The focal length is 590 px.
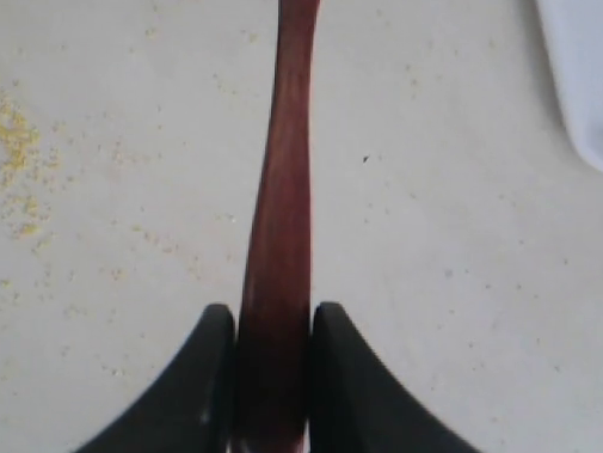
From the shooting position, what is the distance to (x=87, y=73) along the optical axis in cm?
27.6

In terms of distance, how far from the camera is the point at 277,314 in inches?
4.16

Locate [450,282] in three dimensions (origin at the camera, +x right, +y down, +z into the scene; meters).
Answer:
(0.078, 0.029, 0.317)

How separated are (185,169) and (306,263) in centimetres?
19.4

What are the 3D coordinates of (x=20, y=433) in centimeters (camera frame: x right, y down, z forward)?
(-14.6, 10.7, 30.9)

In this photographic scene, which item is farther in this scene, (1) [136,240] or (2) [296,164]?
(1) [136,240]

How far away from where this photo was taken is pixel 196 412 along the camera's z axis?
0.08 meters

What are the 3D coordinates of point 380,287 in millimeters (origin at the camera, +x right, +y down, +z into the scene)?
(41, 32, 313)

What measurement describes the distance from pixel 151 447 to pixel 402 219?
24.9cm

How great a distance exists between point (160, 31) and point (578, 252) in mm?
243

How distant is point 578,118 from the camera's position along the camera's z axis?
0.30 meters

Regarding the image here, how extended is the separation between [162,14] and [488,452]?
0.29 m

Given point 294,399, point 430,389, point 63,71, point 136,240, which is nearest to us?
point 294,399

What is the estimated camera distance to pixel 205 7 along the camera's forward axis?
0.28 m

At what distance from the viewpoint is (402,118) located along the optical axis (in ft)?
0.97

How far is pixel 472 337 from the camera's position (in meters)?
0.32

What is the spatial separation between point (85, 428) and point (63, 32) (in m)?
0.20

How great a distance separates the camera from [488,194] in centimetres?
30.9

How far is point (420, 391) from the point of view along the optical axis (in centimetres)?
32.7

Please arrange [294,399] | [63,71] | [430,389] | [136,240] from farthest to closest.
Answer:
1. [430,389]
2. [136,240]
3. [63,71]
4. [294,399]

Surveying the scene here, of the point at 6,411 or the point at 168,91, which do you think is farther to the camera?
the point at 6,411

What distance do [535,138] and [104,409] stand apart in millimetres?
263
